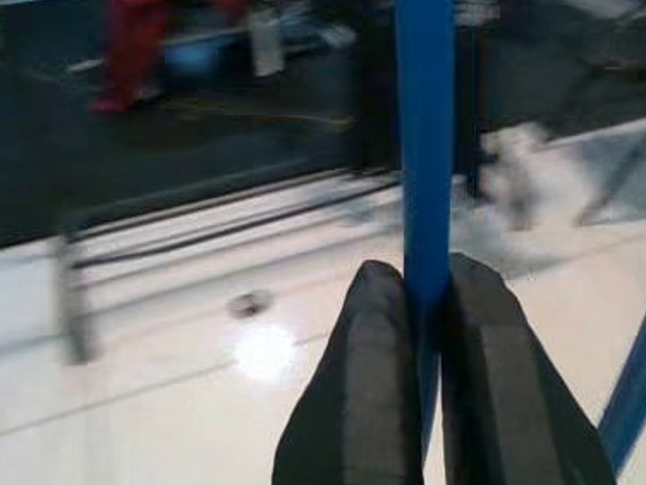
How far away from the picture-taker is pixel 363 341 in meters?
0.074

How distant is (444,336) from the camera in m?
0.086

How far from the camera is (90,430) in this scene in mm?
1160

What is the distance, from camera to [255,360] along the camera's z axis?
49.39 inches
